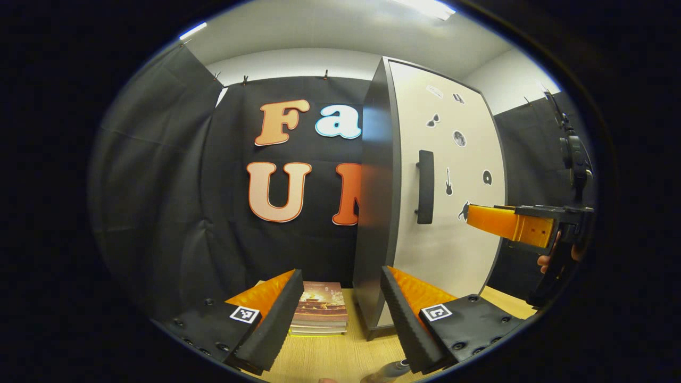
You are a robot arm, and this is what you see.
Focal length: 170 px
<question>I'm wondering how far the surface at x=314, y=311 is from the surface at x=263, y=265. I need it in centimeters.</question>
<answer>Approximately 46.0 centimetres.</answer>
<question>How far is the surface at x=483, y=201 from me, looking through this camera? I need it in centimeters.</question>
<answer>Approximately 30.8 centimetres.</answer>
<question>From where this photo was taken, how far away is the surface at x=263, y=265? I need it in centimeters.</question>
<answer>Approximately 72.1 centimetres.</answer>
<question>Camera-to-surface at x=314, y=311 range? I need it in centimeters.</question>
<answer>Approximately 37.7 centimetres.</answer>
